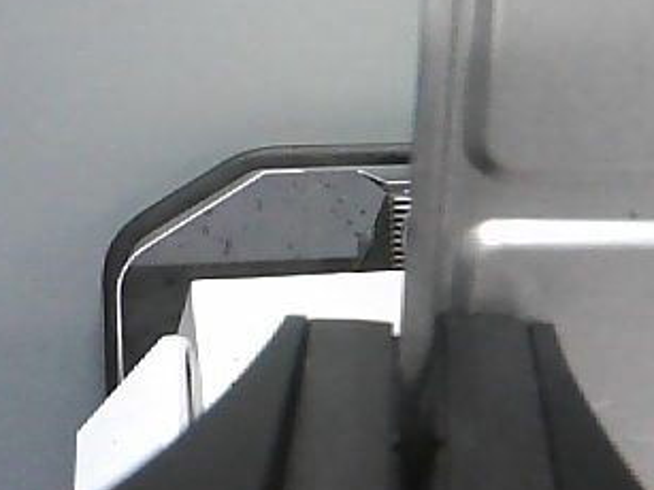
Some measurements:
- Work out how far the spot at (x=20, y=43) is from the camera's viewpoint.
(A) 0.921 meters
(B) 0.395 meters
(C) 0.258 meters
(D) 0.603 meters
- A
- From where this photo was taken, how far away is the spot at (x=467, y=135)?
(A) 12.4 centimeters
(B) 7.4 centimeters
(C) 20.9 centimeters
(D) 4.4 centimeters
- A
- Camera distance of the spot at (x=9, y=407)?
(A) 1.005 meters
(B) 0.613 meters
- A
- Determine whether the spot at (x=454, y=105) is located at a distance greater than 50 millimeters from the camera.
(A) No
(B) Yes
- B
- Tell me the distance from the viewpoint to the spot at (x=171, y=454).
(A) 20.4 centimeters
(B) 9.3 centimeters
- B
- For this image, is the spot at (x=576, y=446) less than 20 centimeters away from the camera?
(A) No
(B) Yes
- B
